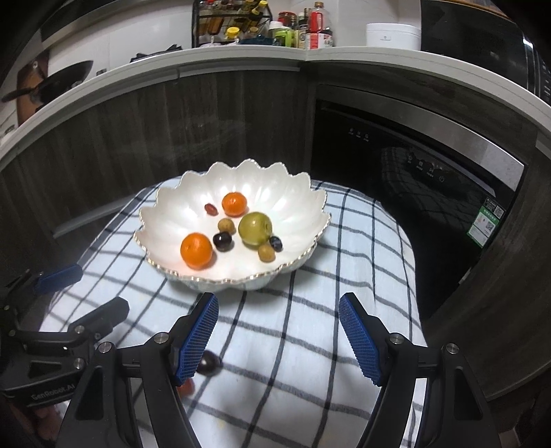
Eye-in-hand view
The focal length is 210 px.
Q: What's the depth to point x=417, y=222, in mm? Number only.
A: 394
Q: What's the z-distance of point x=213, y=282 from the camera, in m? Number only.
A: 0.20
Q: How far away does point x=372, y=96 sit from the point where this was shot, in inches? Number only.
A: 15
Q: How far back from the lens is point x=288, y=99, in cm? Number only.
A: 57
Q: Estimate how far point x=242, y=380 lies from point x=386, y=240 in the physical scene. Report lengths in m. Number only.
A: 0.29
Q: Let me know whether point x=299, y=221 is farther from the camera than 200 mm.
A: yes
